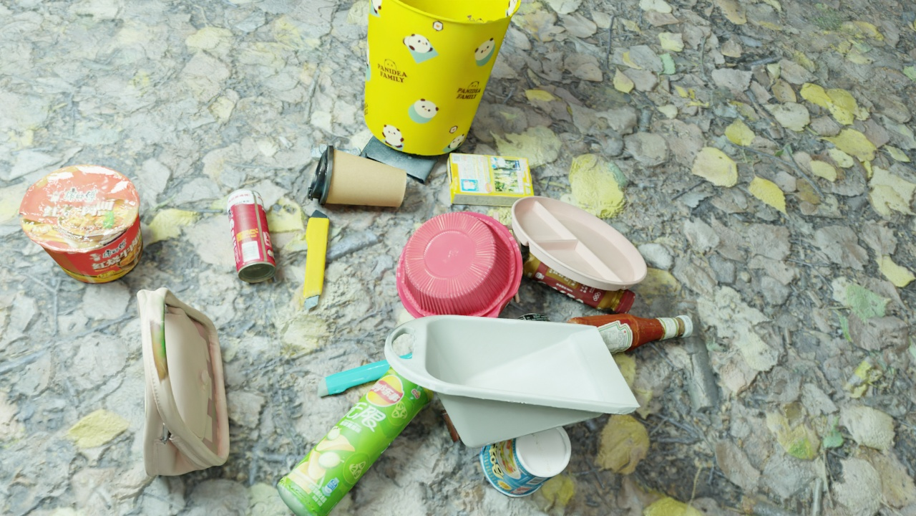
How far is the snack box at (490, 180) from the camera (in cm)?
110.6
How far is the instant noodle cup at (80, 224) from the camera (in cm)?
87.7
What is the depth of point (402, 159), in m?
1.105
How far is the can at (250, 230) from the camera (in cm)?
95.0
